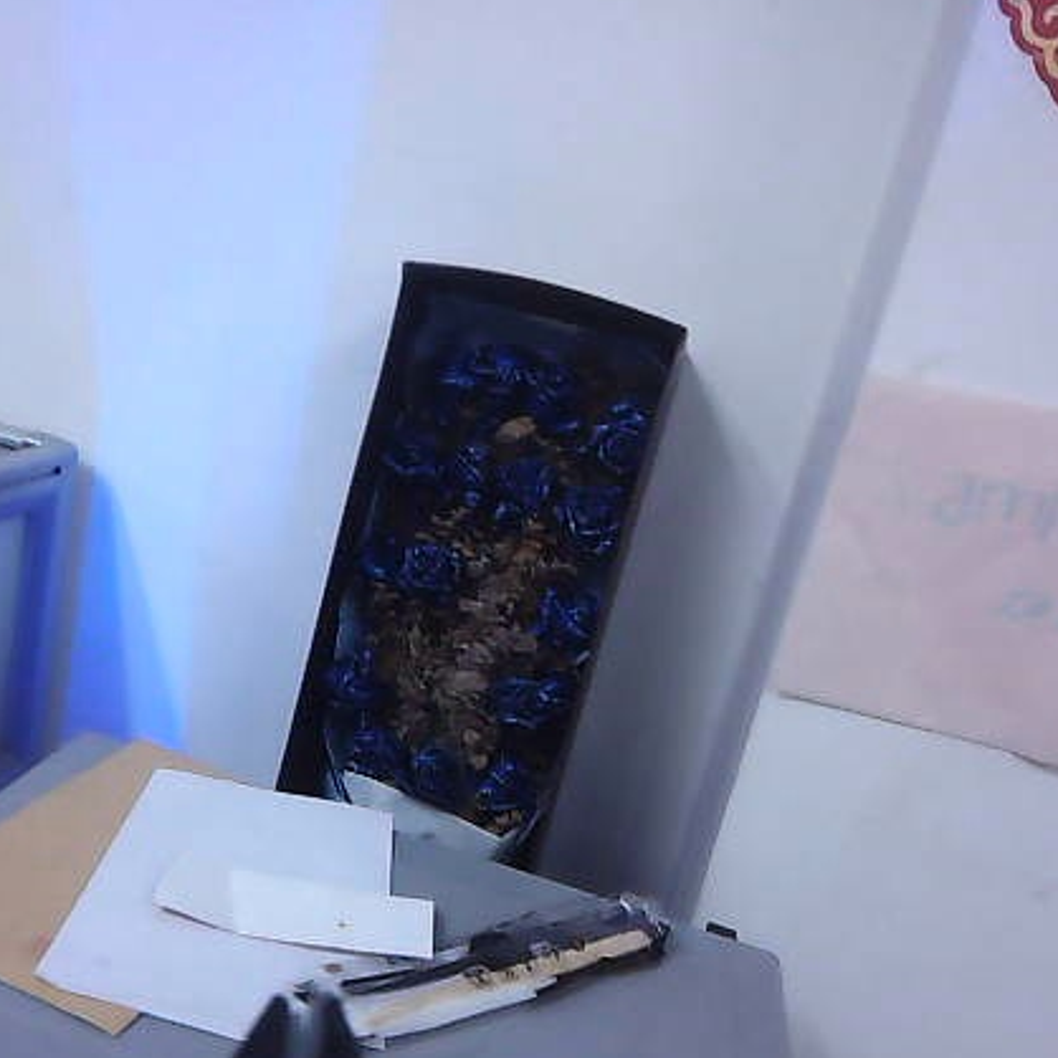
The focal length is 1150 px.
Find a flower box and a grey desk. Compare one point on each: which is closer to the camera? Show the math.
Flower box: pixel (494, 555), depth ~ 86.8 cm
Grey desk: pixel (699, 1046), depth ~ 56.6 cm
Comparison: 56.6 < 86.8
Closer to the camera: grey desk
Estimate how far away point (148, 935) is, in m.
0.552
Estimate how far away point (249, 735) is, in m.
1.056
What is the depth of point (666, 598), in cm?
93.9
